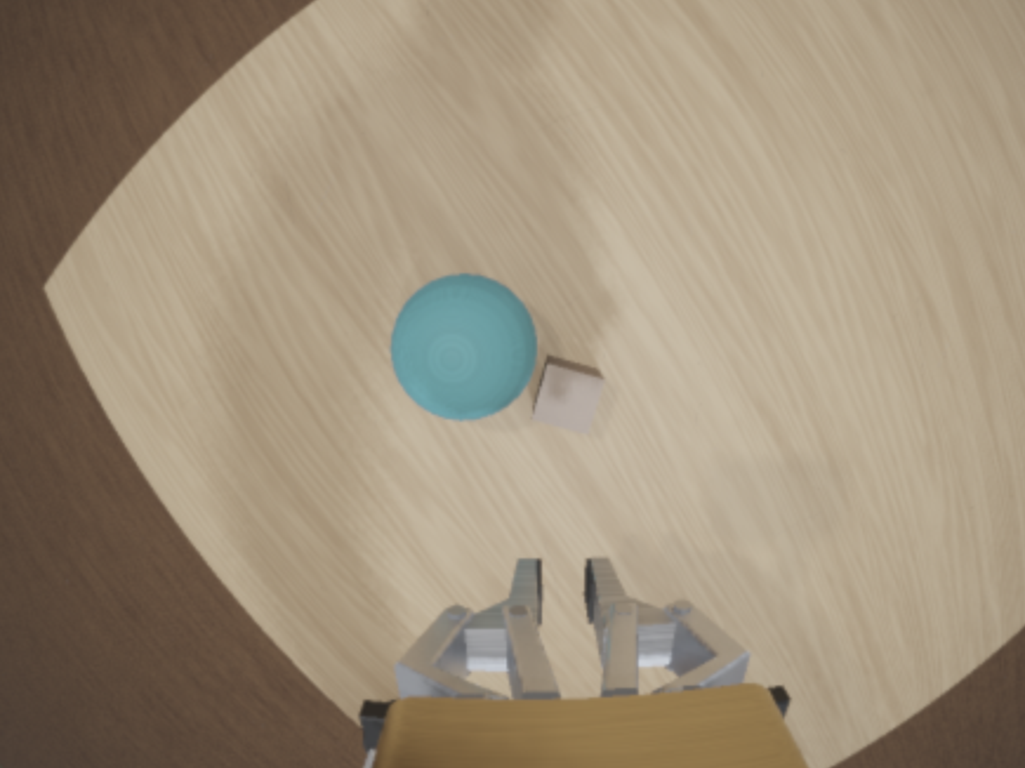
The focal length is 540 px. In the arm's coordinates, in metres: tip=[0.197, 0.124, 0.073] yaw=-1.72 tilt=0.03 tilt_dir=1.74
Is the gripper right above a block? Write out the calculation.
Block: at (566, 394)
Where the gripper would land: (555, 442)
Error right in the image ~ 0.005 m
Error up in the image ~ 0.032 m
Image right, in the arm's axes = (cos(yaw), sin(yaw)) = (cos(-1.72), sin(-1.72)) = (-0.149, -0.989)
Image up, in the arm's axes = (-sin(yaw), cos(yaw)) = (0.989, -0.149)
Move = error right * image right + error up * image up = 0.005 * (-0.149, -0.989) + 0.032 * (0.989, -0.149) = (0.031, -0.010) m
Goal = tip + move = (0.197, 0.124) + (0.031, -0.010) = (0.228, 0.114) m
Distance to move = sqrt(0.031**2 + (-0.010)**2) = 0.033 m
Lined up (within 0.02 m)? 0.033 >= 0.02, so no
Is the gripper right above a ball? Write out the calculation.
Ball: at (463, 347)
Where the gripper would land: (555, 442)
Error right in the image ~ -0.037 m
Error up in the image ~ 0.060 m
Image right, in the arm's axes = (cos(yaw), sin(yaw)) = (cos(-1.72), sin(-1.72)) = (-0.149, -0.989)
Image up, in the arm's axes = (-sin(yaw), cos(yaw)) = (0.989, -0.149)
Move = error right * image right + error up * image up = -0.037 * (-0.149, -0.989) + 0.060 * (0.989, -0.149) = (0.065, 0.028) m
Goal = tip + move = (0.197, 0.124) + (0.065, 0.028) = (0.262, 0.152) m
Distance to move = sqrt(0.065**2 + 0.028**2) = 0.071 m
Lined up (within 0.02 m)? 0.071 >= 0.02, so no
